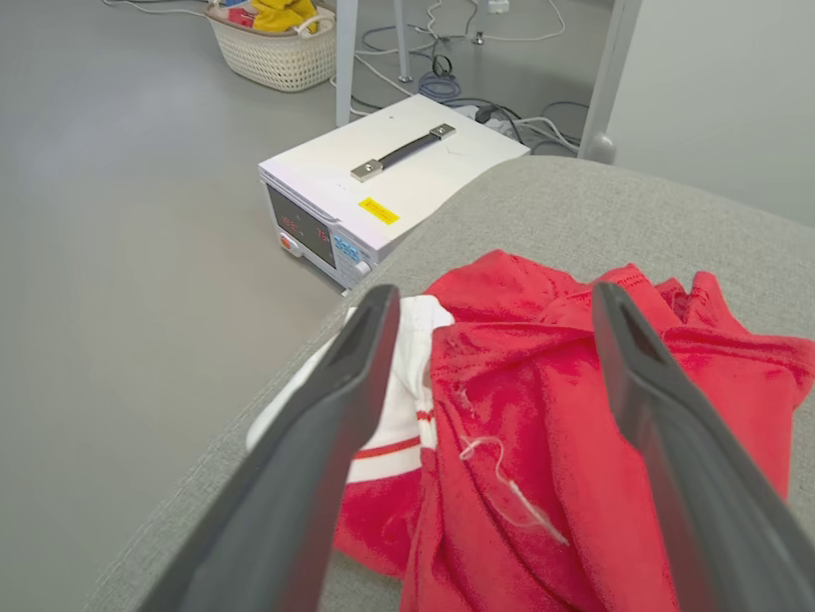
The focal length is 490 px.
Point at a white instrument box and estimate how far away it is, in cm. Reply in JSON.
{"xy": [382, 177], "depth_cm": 69.2}
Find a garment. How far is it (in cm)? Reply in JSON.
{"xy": [538, 422], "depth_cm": 16.2}
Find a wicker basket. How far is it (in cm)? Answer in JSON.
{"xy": [277, 38], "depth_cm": 107.4}
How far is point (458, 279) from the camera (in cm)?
26.9
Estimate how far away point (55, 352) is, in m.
0.672
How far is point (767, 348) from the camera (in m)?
0.235
